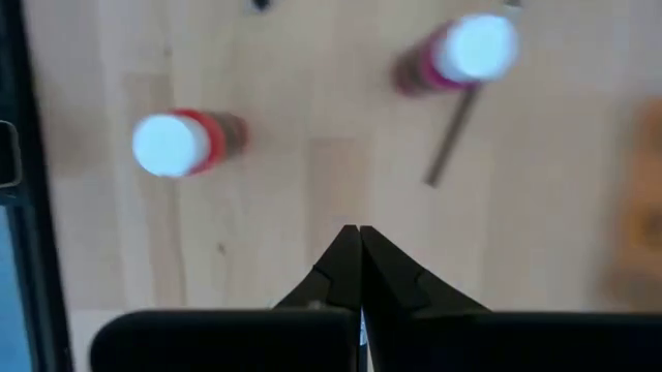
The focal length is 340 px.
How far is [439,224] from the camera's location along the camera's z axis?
260 millimetres

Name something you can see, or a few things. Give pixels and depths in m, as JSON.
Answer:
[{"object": "dark brush", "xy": [453, 134], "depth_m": 0.248}]

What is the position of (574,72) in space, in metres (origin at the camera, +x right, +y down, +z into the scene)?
(0.179, -0.081, 0.243)

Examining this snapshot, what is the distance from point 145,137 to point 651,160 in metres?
0.345

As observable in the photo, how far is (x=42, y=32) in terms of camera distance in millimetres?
226

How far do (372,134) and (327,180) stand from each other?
1.86 inches

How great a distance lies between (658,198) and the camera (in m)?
0.253

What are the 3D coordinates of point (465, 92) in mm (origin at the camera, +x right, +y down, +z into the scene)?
(99, -66, 242)

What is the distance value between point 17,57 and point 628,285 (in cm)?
47.6

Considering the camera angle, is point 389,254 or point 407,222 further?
point 407,222

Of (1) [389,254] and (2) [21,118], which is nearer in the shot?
(1) [389,254]

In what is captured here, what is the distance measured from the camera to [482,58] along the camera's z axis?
0.463ft

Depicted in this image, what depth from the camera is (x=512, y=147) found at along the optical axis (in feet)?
0.824

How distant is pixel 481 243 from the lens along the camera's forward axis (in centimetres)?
26.4

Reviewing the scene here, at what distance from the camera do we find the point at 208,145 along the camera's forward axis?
0.532ft

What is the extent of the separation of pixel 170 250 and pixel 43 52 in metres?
0.162

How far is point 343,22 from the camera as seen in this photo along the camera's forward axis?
0.231m

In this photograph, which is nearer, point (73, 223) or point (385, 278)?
point (385, 278)
